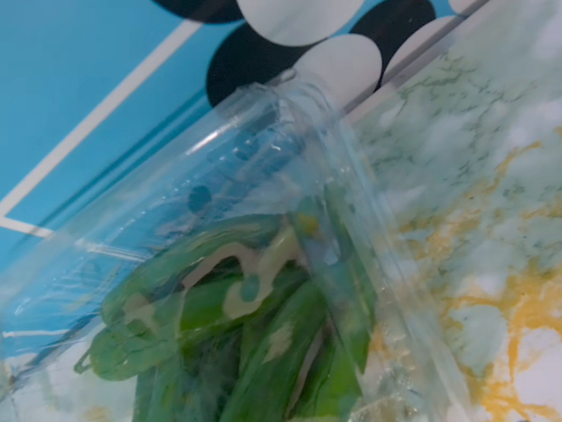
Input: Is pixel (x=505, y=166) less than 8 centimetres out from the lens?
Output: no
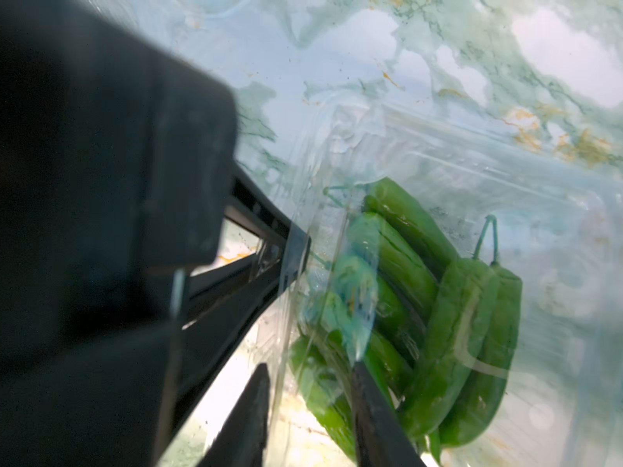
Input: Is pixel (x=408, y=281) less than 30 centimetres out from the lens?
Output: yes
